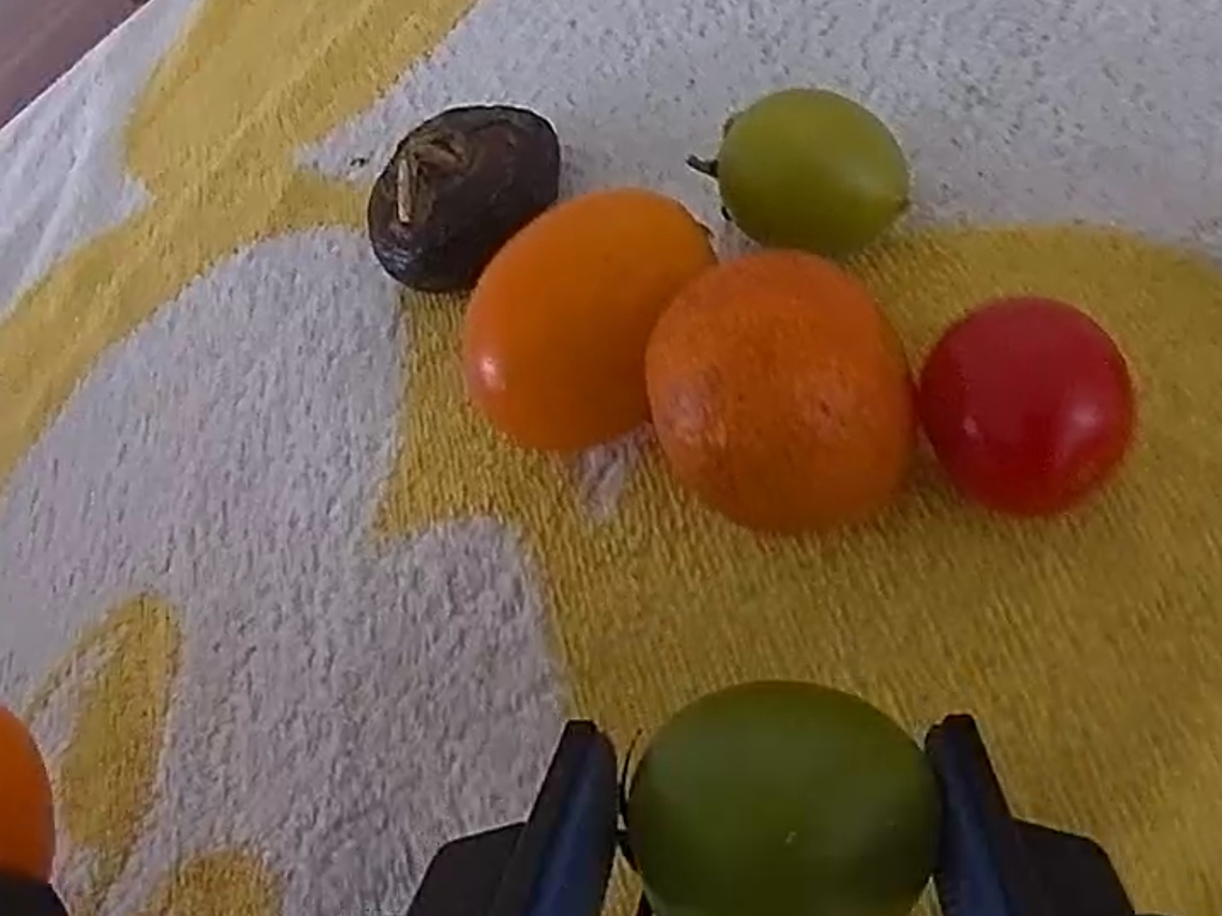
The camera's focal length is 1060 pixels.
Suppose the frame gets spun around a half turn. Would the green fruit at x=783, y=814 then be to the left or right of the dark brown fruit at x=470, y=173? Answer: left
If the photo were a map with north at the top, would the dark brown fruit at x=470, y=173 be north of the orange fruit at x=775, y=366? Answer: yes
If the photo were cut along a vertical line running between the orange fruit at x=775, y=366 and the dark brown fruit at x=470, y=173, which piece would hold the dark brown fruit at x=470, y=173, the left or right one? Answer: left
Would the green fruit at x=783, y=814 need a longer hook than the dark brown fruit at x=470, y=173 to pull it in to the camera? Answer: no
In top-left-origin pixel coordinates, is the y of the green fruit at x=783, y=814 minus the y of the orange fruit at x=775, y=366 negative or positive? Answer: positive
